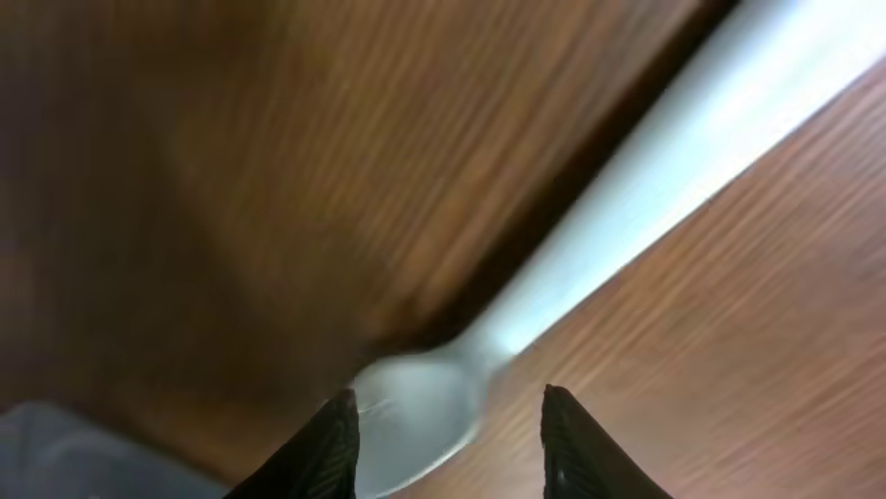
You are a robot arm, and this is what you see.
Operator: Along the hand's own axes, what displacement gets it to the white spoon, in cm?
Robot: right 5.7, up 7.0, forward 0.8
